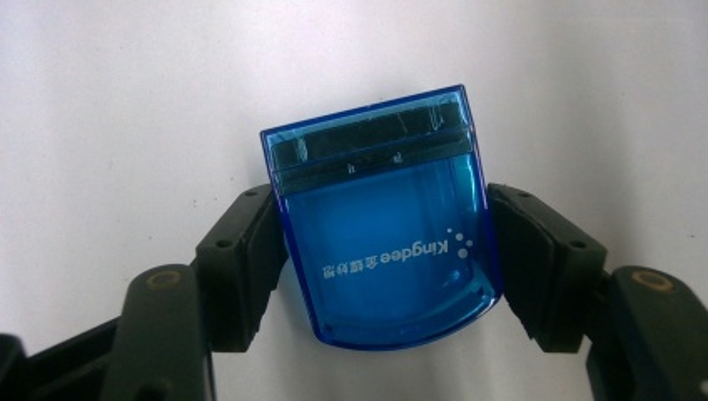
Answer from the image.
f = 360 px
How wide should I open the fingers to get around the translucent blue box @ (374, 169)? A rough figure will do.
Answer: 44mm
